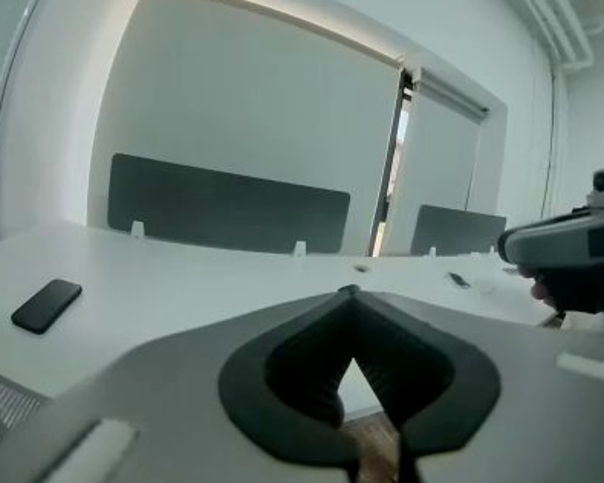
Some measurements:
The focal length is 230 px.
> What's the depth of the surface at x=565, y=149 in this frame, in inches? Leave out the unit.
52.7
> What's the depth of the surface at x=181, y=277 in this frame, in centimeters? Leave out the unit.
57.4
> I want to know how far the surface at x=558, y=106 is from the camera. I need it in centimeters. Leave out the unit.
119.0
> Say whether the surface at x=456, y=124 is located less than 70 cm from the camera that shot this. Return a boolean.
False
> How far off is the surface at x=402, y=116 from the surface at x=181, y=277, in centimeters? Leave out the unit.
130.6
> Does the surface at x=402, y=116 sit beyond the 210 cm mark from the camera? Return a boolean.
False
